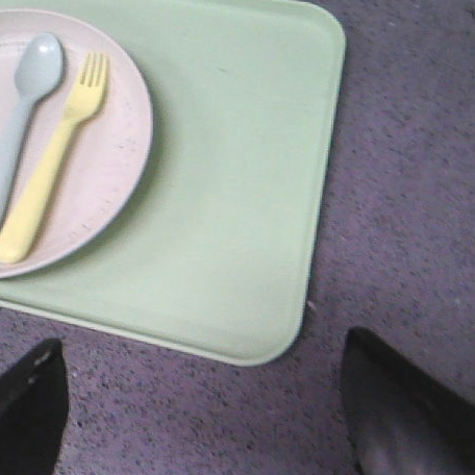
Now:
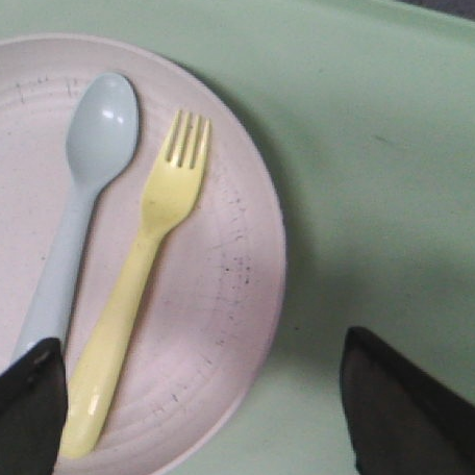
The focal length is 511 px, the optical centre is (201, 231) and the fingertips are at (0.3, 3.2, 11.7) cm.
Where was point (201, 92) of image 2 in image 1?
[104, 38]
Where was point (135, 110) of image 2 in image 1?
[61, 56]
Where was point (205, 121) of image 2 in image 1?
[106, 57]
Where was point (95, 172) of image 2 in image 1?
[32, 90]
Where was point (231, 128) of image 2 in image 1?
[123, 60]
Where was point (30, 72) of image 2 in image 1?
out of view
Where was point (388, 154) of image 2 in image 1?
[227, 79]
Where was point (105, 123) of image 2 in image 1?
[41, 62]
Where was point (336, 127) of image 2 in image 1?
[194, 65]
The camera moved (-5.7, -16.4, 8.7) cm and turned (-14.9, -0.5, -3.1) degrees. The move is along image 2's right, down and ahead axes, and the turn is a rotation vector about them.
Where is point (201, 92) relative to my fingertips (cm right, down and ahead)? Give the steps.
In image 1: (104, 38)
Lens distortion: small
Without the rotation = (104, 38) rotated by (14.9, 0.5, 3.1) degrees = (110, -140)
Shift in y = -140 - 92 = -232 px
Pixels from centre = -140 - 231 = -371 px
Depth = (focal length * move down - pixels from centre * move ahead) / shift = (511 * (-16.4) - (-371) * 8.7) / (-232) = (-8380.4 - (-3227.7)) / (-232) = -5152.7 / (-232) = 22.2 cm
Right of the camera = (x - centre x) * depth / focal length = (201 - 201) * 22.2 / 511 = 0.0 cm
Down from the camera = (y - centre y) * depth / focal length = (92 - 231) * 22.2 / 511 = -6.0 cm
Offset = (right, down, depth) - fingertips = (0.0, -6.0, 22.2) - (0.3, 3.2, 11.7) = (-0.3, -9.2, 10.5) cm
Between the fingers? no
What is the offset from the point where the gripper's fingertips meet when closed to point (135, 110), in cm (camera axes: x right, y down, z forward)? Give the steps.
In image 1: (61, 56)
Lens distortion: small
Without the rotation = (61, 56) rotated by (14.9, 0.5, 3.1) degrees = (61, -119)
Shift in y = -119 - 110 = -229 px
Pixels from centre = -119 - 231 = -350 px
Depth = (focal length * move down - pixels from centre * move ahead) / shift = (511 * (-16.4) - (-350) * 8.7) / (-229) = (-8380.4 - (-3045)) / (-229) = -5335.4 / (-229) = 23.3 cm
Right of the camera = (x - centre x) * depth / focal length = (135 - 201) * 23.3 / 511 = -3.0 cm
Down from the camera = (y - centre y) * depth / focal length = (110 - 231) * 23.3 / 511 = -5.5 cm
Offset = (right, down, depth) - fingertips = (-3.0, -5.5, 23.3) - (0.3, 3.2, 11.7) = (-3.3, -8.7, 11.6) cm
Between the fingers? no
